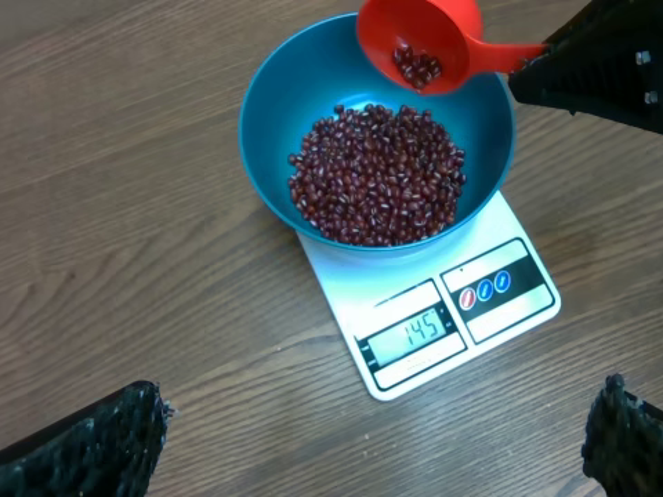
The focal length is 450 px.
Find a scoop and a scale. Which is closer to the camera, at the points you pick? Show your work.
Scoop: at (428, 25), depth ≈ 21.9 cm
Scale: at (431, 303), depth ≈ 32.0 cm
Compare the depths: 21.9 < 32.0
Closer: scoop
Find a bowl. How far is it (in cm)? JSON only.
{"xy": [315, 75], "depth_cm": 32.0}
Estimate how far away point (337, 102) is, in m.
0.343
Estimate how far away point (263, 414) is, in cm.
31.4
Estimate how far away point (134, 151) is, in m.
0.386
